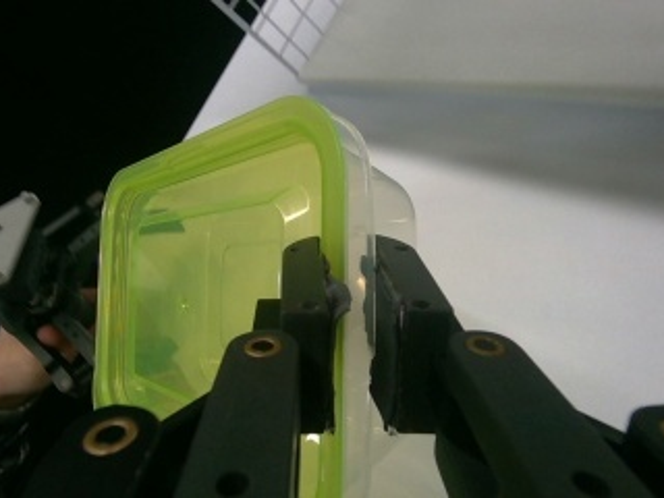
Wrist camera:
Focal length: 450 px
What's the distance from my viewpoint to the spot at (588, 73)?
about 19.3 centimetres

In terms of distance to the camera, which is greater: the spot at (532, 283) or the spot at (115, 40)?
the spot at (115, 40)

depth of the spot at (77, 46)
about 95.4 centimetres

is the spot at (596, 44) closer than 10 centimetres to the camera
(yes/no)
no

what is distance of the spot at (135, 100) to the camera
about 106.2 centimetres

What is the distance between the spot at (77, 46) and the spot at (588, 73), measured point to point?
about 107.7 centimetres

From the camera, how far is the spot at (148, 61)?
about 104.7 centimetres

